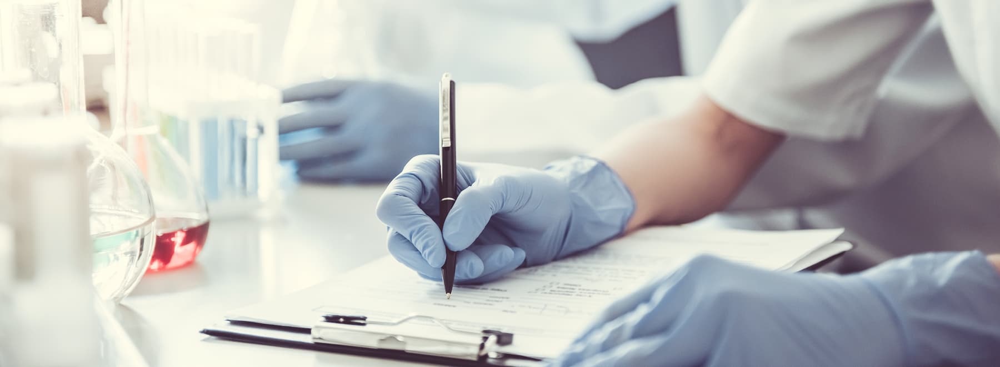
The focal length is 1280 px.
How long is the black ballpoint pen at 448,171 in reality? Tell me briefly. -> Around 127 millimeters, longest side.
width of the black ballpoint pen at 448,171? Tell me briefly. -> Around 8 millimeters, I'd say.
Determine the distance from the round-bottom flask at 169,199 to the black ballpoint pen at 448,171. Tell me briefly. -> About 205 millimeters, straight-line.
